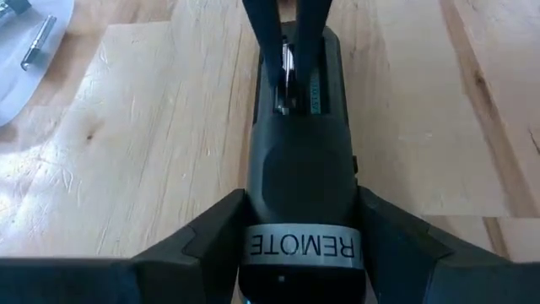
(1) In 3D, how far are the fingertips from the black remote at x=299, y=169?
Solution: About 2.0 cm.
